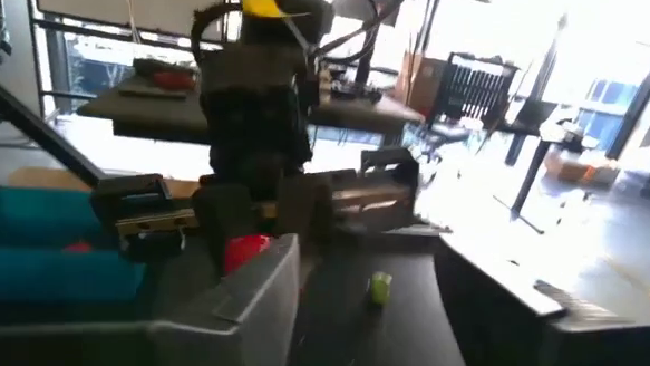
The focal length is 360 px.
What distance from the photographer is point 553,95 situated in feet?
13.468

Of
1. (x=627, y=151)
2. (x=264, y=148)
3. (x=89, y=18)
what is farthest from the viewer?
(x=627, y=151)

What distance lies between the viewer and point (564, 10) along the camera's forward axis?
363.8 centimetres

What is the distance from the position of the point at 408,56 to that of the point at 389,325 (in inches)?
88.34

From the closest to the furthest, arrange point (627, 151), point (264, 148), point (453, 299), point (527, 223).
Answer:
point (453, 299) < point (264, 148) < point (527, 223) < point (627, 151)

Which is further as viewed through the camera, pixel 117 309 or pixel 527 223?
pixel 527 223

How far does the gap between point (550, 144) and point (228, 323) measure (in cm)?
349.6

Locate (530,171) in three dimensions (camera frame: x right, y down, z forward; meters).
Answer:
(1.794, -0.103, 3.087)

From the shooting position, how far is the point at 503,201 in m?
3.351

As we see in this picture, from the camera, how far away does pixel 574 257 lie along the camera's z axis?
8.589 ft

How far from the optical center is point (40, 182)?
58.1 centimetres

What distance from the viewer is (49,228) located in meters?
0.453

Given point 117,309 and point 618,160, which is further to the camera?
point 618,160

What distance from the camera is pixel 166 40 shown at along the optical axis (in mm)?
2968

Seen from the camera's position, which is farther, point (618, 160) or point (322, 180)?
point (618, 160)

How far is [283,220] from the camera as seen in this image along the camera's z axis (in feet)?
0.608

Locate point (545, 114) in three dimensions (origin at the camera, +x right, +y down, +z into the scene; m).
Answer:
(1.781, -0.554, 2.845)

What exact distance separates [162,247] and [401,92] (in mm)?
2430

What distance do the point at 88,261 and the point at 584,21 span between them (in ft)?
15.971

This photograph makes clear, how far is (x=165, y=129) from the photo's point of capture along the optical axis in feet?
2.727

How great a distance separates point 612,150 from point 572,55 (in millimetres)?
1636

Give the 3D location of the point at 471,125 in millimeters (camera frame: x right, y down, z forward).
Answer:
(969, -381, 2368)

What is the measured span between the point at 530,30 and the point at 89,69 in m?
4.104
